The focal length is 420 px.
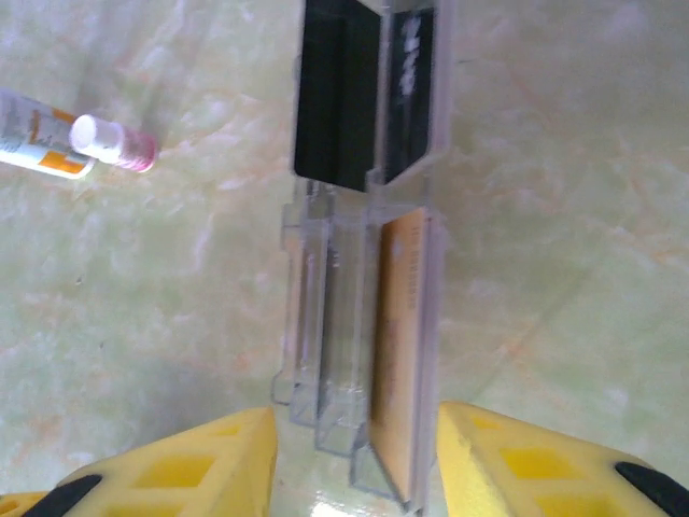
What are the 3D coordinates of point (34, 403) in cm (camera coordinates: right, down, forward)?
(-27.0, 12.4, 35.8)

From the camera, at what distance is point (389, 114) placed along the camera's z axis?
0.166 meters

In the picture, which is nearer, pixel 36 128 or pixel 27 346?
pixel 36 128

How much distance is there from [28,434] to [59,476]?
0.051 m

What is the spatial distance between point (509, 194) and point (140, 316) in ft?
0.895

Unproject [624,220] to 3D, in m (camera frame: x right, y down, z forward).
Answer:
(0.135, -0.019, 0.202)

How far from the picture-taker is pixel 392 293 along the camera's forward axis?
0.488 ft

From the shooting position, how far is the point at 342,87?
7.20 inches

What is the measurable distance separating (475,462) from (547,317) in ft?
0.549

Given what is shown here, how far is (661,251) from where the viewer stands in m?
0.195

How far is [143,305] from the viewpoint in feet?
1.038

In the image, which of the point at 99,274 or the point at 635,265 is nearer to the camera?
the point at 635,265

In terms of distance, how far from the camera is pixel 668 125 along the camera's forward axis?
19.7cm

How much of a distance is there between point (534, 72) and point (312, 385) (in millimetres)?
218

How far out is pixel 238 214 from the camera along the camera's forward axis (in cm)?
28.8

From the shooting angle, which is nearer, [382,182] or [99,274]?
[382,182]

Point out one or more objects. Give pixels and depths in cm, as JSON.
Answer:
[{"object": "gold card", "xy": [401, 345], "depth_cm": 13.5}]

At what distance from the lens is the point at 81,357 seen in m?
0.339
